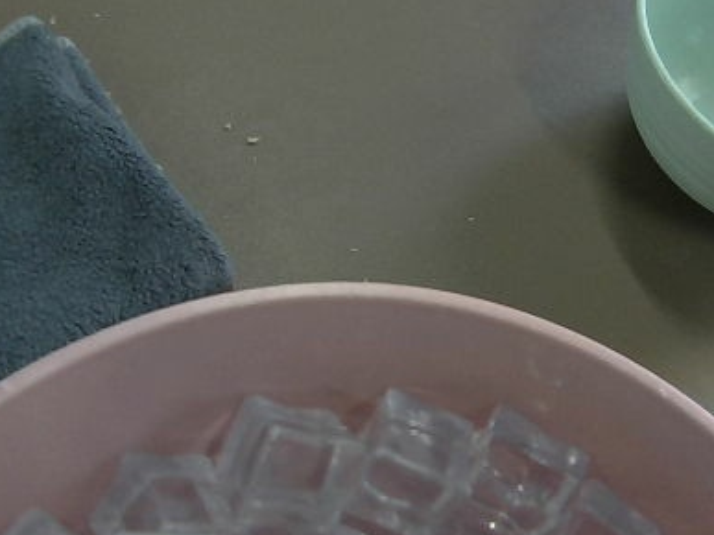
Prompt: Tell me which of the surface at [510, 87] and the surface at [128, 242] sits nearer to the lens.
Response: The closer one is the surface at [128, 242].

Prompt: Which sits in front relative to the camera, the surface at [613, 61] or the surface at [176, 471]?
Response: The surface at [176, 471].

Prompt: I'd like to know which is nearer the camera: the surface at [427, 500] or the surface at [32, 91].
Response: The surface at [427, 500], it seems.

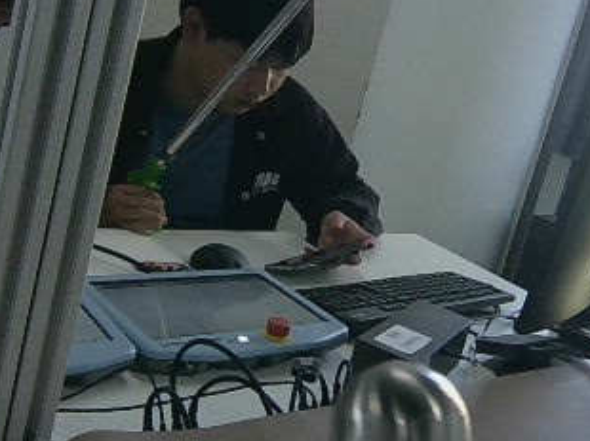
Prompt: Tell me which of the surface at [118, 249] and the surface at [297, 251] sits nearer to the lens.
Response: The closer one is the surface at [118, 249].

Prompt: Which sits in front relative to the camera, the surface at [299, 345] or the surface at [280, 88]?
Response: The surface at [299, 345].

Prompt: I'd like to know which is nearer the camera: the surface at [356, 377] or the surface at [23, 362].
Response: The surface at [356, 377], it seems.

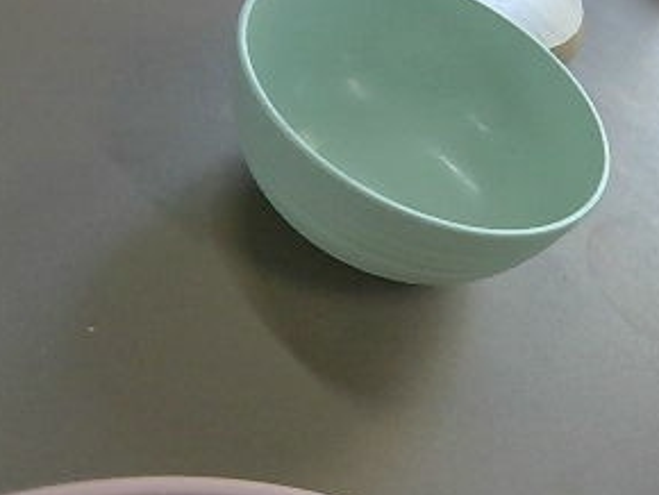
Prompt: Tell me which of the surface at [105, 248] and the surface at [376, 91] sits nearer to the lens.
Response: The closer one is the surface at [105, 248].

